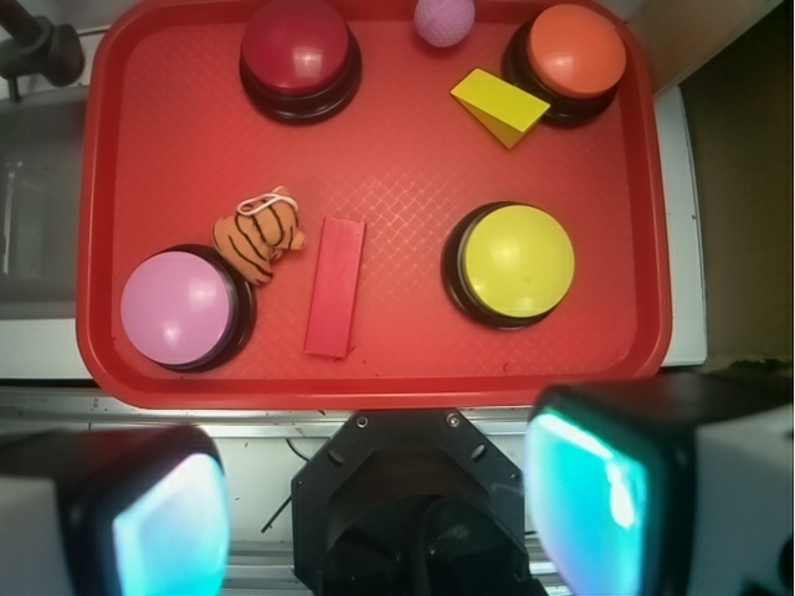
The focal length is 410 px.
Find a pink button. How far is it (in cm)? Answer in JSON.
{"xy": [181, 309], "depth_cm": 25.9}
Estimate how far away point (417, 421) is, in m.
0.28
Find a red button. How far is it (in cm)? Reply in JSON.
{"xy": [297, 47], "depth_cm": 27.0}
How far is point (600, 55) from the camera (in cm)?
27.4
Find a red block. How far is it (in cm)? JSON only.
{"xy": [336, 286], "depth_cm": 28.3}
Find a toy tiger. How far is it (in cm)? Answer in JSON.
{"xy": [258, 232], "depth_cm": 27.4}
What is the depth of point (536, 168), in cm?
30.5
